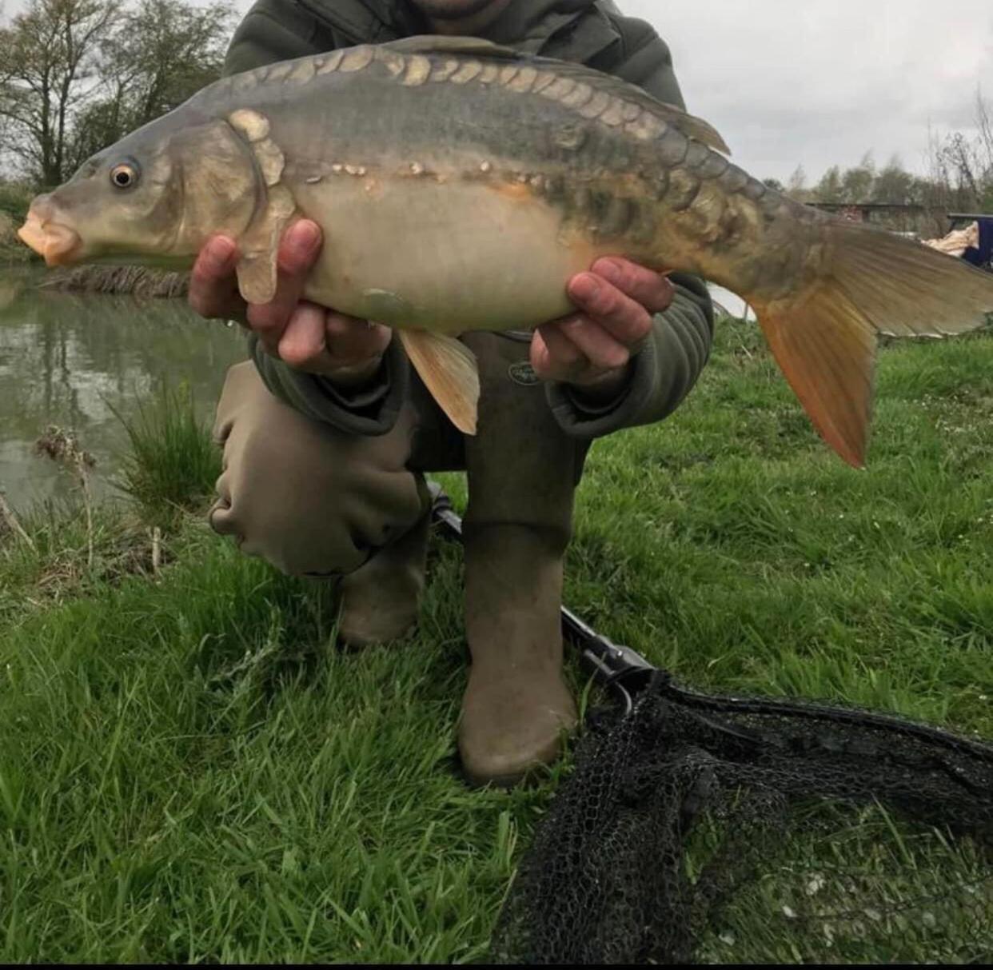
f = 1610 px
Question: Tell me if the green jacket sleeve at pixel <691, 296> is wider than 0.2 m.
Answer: no

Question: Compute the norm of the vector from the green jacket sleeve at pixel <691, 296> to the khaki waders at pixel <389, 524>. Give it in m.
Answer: 0.35 m

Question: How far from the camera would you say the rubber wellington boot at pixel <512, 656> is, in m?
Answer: 1.37 m

